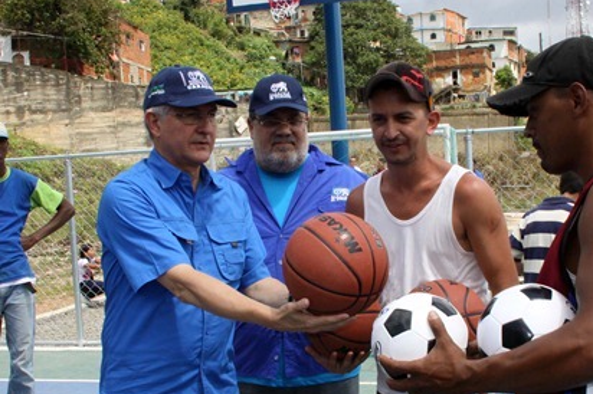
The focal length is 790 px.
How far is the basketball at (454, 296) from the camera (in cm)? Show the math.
Edges: (414, 288), (474, 339)
Physical size ~ 28.4 cm
Size in the image = sqrt((474 - 414)**2 + (339 - 288)**2) = 79 px
Depth = focal length * physical size / size in the image = 790 * 28.4 / 79 = 284.0 cm
